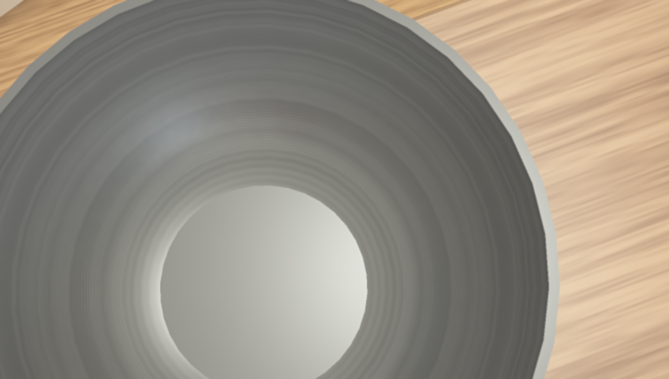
From the lens, the spot at (x=102, y=342) is about 33.0 cm away.
The distance of the spot at (x=429, y=169) from the spot at (x=394, y=275) is about 3.9 cm.
From where the picture was taken, the spot at (x=13, y=312) is about 30.8 cm away.
From the spot at (x=102, y=342) to the spot at (x=152, y=302) it is 2.2 cm.
